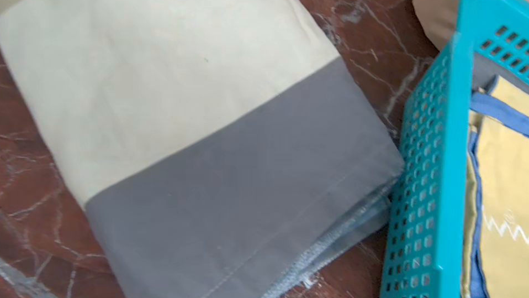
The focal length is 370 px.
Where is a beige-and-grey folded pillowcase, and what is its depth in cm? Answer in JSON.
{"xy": [163, 90], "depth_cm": 23.5}
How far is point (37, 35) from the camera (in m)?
0.21
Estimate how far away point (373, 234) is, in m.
0.29
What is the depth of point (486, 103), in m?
0.28
